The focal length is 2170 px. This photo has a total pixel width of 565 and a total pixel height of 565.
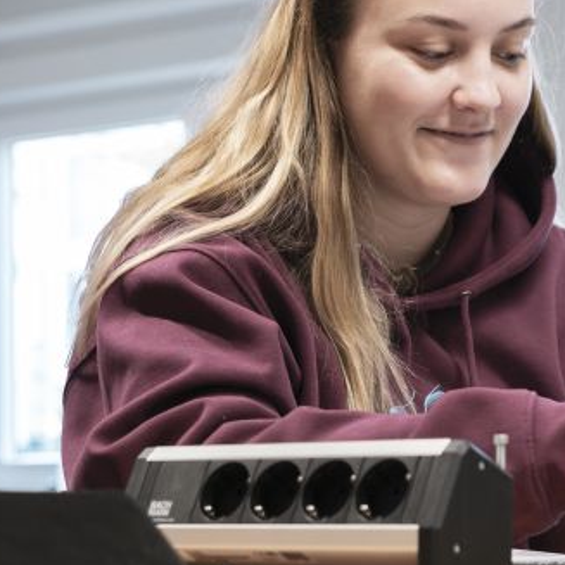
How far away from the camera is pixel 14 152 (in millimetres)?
8568

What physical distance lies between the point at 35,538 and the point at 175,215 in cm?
76

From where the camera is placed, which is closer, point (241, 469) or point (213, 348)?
point (241, 469)

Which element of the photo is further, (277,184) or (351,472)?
(277,184)

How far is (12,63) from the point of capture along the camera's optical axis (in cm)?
832

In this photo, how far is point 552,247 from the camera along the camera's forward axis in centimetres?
193

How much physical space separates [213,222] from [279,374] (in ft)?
0.54

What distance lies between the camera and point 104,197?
330 inches

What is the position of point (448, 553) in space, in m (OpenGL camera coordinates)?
(0.09, -0.14, -1.14)

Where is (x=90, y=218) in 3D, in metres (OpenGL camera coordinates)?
(-0.74, 0.25, -8.36)

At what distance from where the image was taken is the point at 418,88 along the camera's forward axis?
1809 mm

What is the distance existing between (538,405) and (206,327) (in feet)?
0.96

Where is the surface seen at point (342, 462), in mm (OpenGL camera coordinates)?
(33, -98, -1195)

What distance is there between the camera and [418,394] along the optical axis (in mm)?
1746

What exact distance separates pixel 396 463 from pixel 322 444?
2.2 inches

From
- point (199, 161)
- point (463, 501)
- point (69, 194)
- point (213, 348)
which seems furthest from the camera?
point (69, 194)

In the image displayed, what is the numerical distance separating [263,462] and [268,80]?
71cm

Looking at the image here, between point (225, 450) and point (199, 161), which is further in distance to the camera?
point (199, 161)

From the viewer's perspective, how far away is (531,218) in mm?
1945

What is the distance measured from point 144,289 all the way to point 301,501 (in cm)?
41

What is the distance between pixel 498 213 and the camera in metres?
1.92

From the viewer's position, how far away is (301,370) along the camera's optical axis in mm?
1648

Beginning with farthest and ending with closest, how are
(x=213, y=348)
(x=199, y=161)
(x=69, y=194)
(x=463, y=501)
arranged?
(x=69, y=194) → (x=199, y=161) → (x=213, y=348) → (x=463, y=501)
